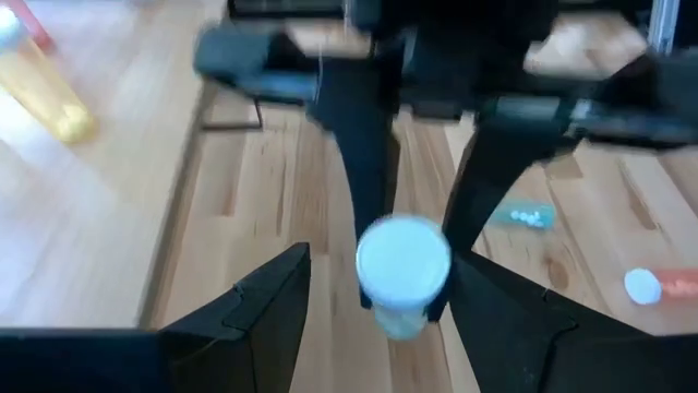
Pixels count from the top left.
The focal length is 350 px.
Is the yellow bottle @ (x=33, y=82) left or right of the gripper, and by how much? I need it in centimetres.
16.2 cm to the left

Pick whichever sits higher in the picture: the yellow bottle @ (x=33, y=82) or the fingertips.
the yellow bottle @ (x=33, y=82)

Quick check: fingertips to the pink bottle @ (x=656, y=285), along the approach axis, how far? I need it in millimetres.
roughly 142 mm

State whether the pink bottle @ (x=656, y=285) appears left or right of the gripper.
right

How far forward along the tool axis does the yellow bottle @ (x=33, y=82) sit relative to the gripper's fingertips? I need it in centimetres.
roughly 7.8 cm

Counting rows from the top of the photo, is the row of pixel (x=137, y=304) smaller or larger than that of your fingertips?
larger

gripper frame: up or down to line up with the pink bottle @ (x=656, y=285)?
down

